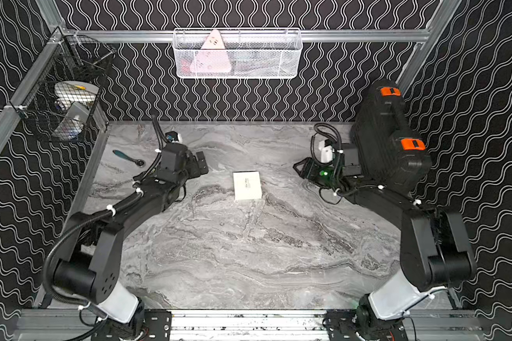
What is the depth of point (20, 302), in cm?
78.2
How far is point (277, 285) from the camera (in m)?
0.83
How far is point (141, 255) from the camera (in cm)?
88.5
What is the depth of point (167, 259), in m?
0.88
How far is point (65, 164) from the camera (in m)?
1.00
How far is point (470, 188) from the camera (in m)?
0.79
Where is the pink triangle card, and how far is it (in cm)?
(213, 56), 87.9 cm
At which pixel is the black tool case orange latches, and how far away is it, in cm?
(394, 154), 81.4 cm
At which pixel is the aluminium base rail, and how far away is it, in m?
(46, 330), 0.771 m
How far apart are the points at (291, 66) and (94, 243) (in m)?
0.73
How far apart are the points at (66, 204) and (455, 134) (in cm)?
125.1
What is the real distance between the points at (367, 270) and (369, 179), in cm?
33.3
